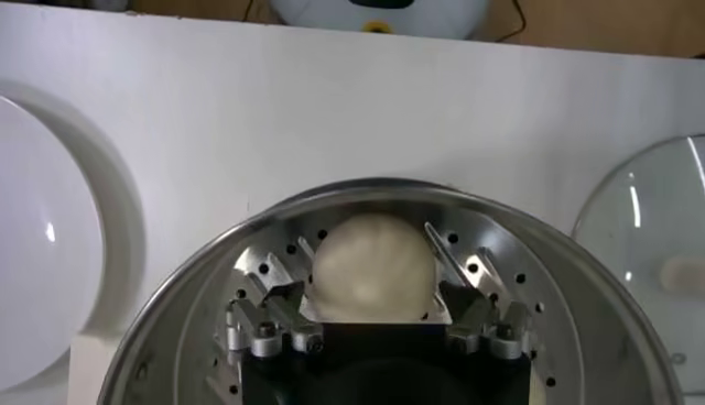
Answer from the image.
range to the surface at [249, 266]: 0.245 meters
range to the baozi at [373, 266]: 0.221 meters
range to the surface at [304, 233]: 0.234 meters
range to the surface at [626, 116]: 0.382 meters
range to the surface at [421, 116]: 0.378 meters
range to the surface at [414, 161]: 0.381 meters
